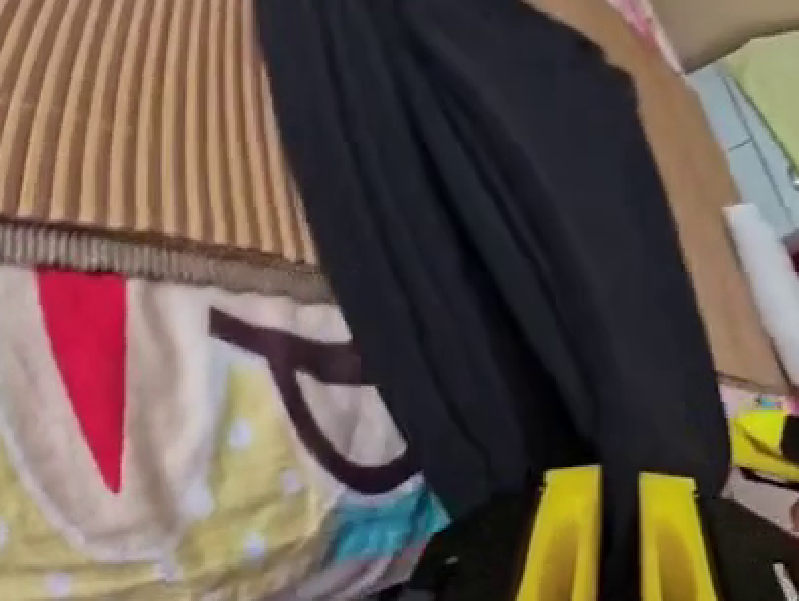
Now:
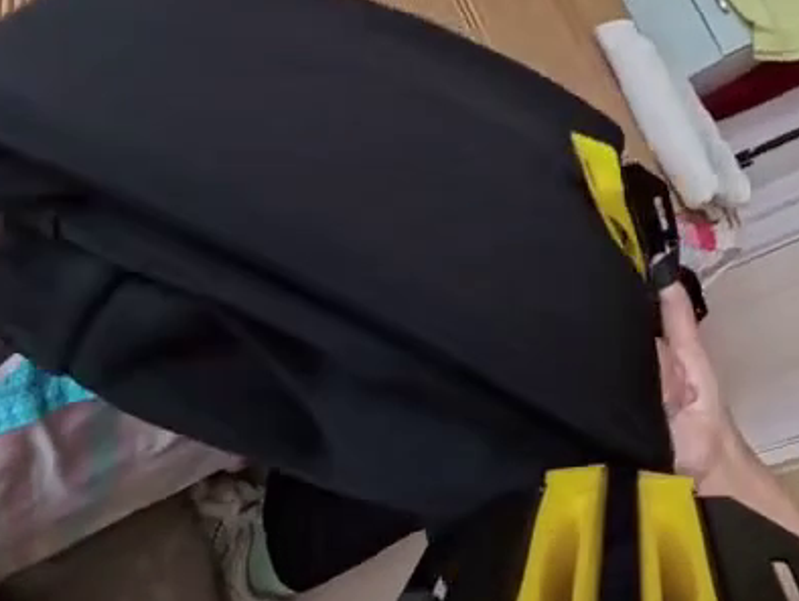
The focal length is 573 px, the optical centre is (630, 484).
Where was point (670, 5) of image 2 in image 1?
[749, 177]
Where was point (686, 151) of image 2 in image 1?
[798, 333]
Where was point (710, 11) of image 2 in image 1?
[785, 186]
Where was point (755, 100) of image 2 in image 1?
out of view
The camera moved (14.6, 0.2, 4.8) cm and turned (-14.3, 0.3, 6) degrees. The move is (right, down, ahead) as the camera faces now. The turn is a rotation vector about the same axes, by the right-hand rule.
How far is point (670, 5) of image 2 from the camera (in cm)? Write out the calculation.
Match in image 1: (749, 177)
Lens distortion: too large to triangulate
Depth ≈ 146.1 cm
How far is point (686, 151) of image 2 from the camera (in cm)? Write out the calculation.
Match in image 1: (798, 333)
Lens distortion: too large to triangulate
Depth ≈ 76.7 cm
